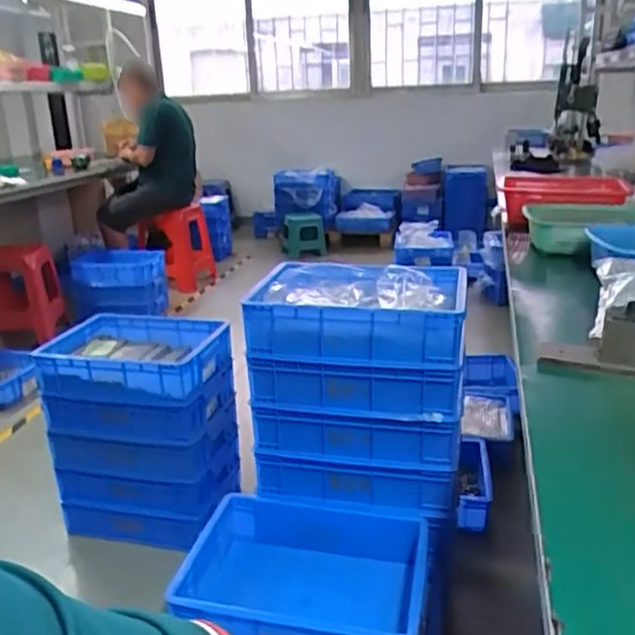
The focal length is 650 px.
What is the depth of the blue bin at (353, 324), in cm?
127.8
